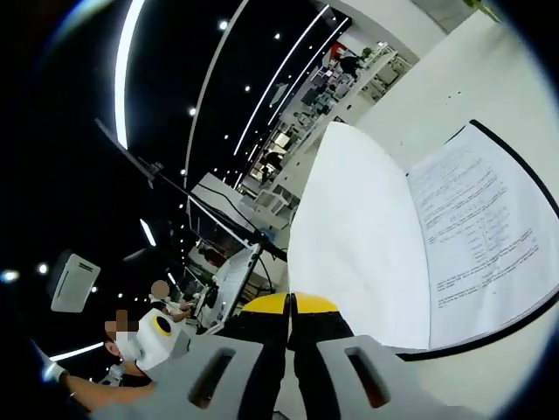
Checking: how far is the page at <358, 237> from my camera right now?
(a) 12.0 inches
(b) 6.0 inches
(c) 3.0 inches
=> b
Which of these two is further from the camera: the spot at <376, 122>, the spot at <347, 216>?
(a) the spot at <376, 122>
(b) the spot at <347, 216>
=> a
Give the depth of the spot at <375, 138> relative to the camera.
(a) 15.7 inches
(b) 22.2 inches
(c) 11.1 inches
(d) 31.5 inches
=> b
Figure out whether the spot at <386, 282> or the spot at <410, 157> is nearer the camera.
(a) the spot at <410, 157>
(b) the spot at <386, 282>
=> b
Would you say the spot at <231, 364> sits under 4 inches away from the camera?
(a) Yes
(b) No
=> a
Quick sanity check: the spot at <349, 268> more than 4 inches out from the camera?
(a) Yes
(b) No
=> a
